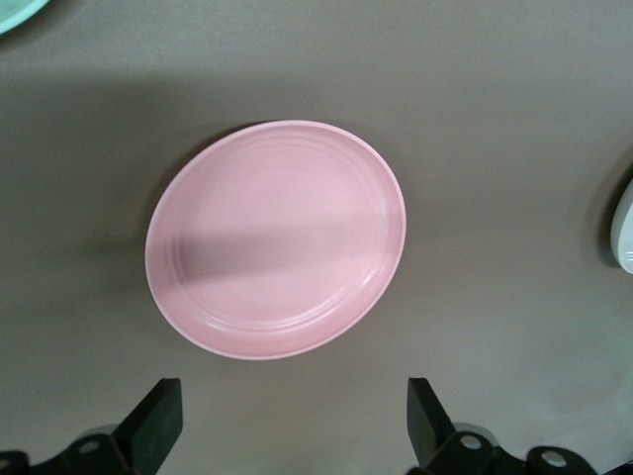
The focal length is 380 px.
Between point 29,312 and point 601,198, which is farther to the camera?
point 601,198

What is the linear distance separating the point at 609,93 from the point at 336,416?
43.3 centimetres

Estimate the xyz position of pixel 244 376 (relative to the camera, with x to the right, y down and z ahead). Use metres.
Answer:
(-0.070, 0.127, 0.359)

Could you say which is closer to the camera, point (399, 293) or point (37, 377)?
point (37, 377)

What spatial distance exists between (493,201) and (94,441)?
36.5 cm

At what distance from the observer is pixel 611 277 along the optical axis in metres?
0.516

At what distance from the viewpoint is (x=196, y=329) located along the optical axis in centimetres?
29.2

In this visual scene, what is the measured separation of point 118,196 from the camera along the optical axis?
0.249 meters

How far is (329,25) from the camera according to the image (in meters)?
0.249

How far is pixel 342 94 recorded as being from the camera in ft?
0.895

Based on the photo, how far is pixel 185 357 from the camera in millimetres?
326

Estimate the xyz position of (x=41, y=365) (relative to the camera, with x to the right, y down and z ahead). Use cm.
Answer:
(-20.7, 9.2, 28.2)

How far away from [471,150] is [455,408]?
1.191 ft

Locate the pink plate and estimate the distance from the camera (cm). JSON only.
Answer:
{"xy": [275, 237], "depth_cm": 30.1}

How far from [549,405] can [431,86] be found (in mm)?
590

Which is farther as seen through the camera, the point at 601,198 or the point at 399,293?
the point at 601,198

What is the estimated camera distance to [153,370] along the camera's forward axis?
0.320 meters

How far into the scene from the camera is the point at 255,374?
363mm
